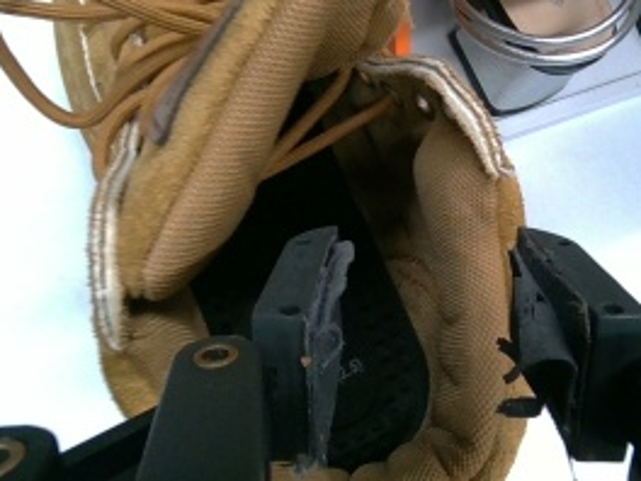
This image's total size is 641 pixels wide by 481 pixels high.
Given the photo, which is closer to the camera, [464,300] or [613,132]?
[464,300]

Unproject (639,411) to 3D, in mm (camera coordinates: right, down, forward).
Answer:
(44, 24, 68)

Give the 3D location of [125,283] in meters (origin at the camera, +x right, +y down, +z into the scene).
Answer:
(-0.035, 0.008, 0.100)

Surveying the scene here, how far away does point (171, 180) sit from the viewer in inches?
3.91

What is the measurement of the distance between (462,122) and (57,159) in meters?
0.212

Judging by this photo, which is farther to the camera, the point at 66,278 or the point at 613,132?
the point at 613,132

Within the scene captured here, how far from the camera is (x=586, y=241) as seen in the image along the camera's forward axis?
0.266m

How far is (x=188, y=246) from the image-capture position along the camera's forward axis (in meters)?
0.102

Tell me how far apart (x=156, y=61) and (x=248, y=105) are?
8.4cm

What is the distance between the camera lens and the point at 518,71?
9.04 inches

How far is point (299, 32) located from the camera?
0.324 ft

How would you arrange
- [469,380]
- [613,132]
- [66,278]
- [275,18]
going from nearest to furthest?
[275,18]
[469,380]
[66,278]
[613,132]

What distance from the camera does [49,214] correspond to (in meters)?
0.251

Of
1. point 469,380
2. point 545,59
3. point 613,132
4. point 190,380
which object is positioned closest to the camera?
point 190,380

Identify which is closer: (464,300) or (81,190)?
(464,300)

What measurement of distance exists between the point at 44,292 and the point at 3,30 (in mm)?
123

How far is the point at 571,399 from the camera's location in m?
0.073

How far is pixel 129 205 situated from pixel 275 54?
38 millimetres

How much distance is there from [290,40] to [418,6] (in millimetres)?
201

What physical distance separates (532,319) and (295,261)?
0.041m

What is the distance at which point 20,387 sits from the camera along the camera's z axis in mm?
241

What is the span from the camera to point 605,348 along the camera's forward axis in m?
0.069

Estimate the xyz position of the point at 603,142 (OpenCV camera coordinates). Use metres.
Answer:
(0.156, -0.054, 0.274)
